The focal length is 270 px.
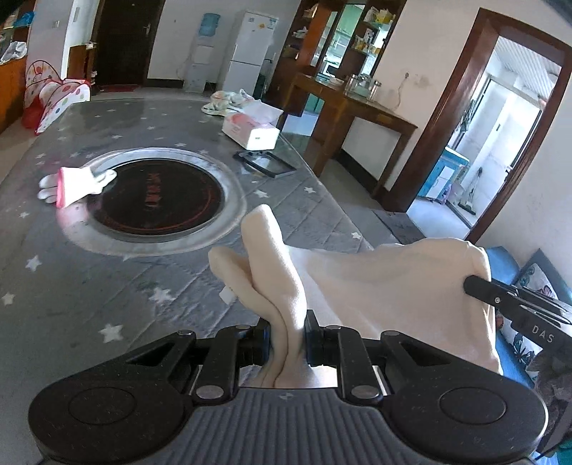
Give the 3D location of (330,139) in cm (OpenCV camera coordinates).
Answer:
(28.0, -74.6, 165.5)

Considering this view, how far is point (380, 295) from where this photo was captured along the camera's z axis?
8.11 inches

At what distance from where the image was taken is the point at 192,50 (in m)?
2.898

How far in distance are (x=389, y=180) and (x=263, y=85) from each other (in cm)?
272.2

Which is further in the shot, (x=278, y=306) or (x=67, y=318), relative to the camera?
(x=67, y=318)

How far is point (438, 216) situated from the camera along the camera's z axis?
103.27 inches

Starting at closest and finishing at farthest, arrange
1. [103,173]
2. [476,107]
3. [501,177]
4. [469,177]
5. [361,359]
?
[361,359] < [103,173] < [476,107] < [501,177] < [469,177]

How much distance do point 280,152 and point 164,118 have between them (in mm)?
337

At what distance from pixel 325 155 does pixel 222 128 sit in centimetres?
122.3

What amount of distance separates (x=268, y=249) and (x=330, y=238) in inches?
11.68

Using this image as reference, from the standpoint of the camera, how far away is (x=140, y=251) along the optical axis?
0.939 feet

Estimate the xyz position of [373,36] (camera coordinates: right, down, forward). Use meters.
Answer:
(0.958, -2.428, 2.152)

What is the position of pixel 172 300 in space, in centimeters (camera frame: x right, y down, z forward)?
(-12.1, 5.1, 25.7)

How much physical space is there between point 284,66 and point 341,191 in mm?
2768

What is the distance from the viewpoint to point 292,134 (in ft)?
9.591

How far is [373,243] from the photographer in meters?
1.750

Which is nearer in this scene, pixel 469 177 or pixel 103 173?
pixel 103 173

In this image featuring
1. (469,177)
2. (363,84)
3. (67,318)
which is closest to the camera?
(67,318)

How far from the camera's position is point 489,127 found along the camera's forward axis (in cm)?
256.3

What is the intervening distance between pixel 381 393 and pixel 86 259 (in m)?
0.323

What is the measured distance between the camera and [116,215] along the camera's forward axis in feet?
1.034

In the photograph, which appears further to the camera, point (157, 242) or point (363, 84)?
point (363, 84)

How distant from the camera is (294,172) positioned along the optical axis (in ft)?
1.833
